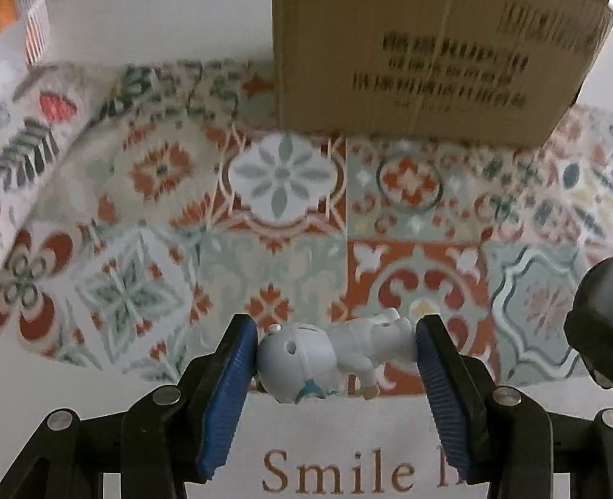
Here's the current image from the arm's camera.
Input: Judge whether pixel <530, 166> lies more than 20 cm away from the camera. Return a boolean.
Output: True
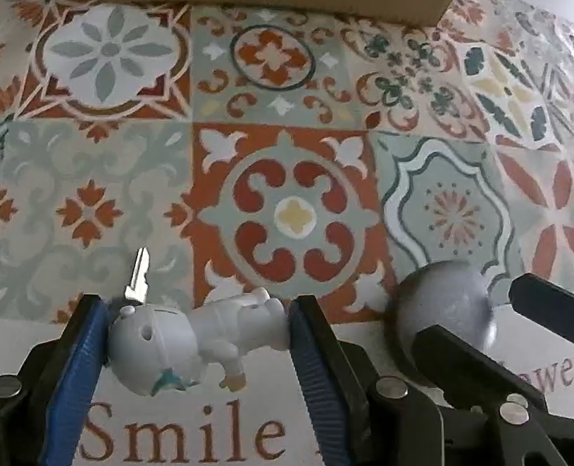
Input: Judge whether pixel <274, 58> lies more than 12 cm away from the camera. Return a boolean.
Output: True
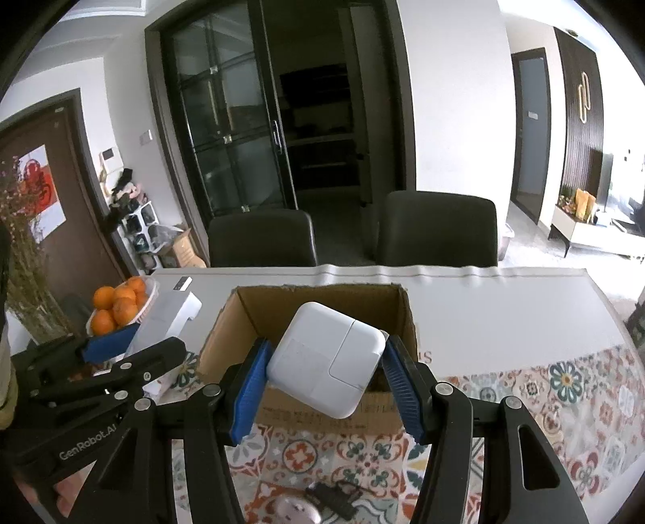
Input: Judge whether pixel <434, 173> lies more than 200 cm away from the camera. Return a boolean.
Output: False
